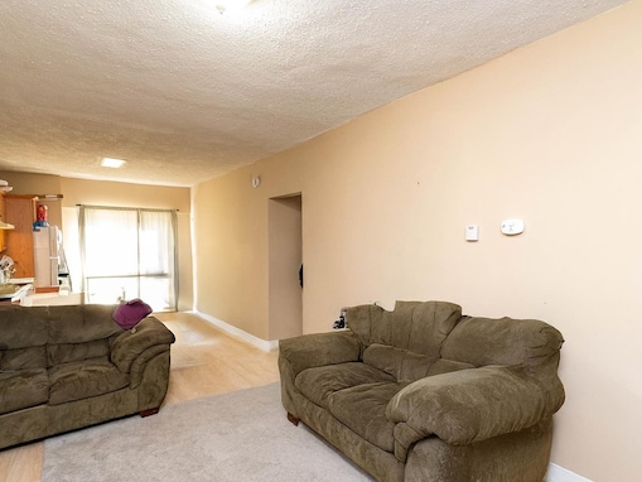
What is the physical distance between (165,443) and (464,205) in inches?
106

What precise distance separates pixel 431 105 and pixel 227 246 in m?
4.46

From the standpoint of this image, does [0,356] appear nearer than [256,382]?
Yes

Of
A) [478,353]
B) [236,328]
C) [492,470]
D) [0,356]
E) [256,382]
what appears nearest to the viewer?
[492,470]

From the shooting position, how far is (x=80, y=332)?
352 cm

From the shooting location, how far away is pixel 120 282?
7.49 metres

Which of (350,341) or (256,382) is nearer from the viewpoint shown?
(350,341)

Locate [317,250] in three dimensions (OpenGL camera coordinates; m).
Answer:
(-0.03, -0.11, -4.41)

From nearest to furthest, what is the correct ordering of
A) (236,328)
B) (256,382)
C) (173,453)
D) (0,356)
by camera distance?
(173,453), (0,356), (256,382), (236,328)

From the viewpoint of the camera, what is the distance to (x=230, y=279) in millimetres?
6451

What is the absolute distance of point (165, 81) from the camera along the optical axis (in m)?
2.90

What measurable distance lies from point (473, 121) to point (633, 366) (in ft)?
5.70

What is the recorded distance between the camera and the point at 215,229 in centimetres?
702

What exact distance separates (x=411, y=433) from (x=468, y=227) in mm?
1458

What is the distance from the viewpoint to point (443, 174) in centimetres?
286

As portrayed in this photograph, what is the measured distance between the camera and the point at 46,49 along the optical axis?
2484mm

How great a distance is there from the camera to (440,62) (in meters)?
2.55

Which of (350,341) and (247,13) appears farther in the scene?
(350,341)

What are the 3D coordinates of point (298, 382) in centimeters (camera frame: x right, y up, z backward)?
(-16, -103, -283)

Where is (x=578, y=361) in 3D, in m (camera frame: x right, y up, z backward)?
(1.44, -0.68, -2.07)

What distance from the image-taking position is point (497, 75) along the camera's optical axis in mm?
2486

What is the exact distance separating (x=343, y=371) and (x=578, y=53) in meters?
2.43

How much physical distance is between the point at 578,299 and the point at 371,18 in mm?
1889
